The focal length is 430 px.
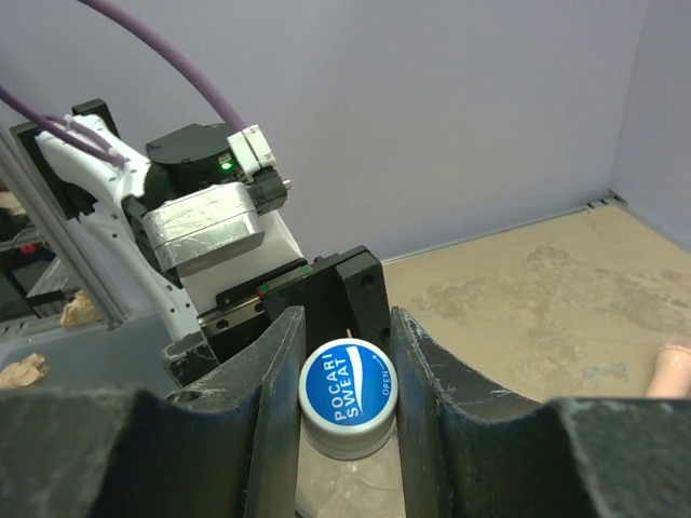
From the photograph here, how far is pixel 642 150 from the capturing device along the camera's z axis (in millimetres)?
776

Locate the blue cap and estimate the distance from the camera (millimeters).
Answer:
(348, 392), 119 millimeters

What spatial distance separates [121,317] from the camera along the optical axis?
81.0cm

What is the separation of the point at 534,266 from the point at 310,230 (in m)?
0.409

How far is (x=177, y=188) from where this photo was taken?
23.6 cm

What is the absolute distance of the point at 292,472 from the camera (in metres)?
0.111

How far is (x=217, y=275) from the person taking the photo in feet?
0.652

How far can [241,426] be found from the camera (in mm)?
64

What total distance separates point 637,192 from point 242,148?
873mm

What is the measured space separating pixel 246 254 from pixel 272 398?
126mm

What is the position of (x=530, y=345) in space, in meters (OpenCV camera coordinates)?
(0.250, 0.114, 0.599)

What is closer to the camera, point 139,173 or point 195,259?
point 195,259

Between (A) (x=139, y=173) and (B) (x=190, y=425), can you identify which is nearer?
(B) (x=190, y=425)

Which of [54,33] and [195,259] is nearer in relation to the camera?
[195,259]

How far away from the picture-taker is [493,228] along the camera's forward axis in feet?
2.926

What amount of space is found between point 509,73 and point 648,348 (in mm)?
479

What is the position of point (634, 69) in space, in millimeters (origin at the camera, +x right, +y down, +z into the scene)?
(501, -350, 750)

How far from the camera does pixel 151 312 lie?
0.819 metres
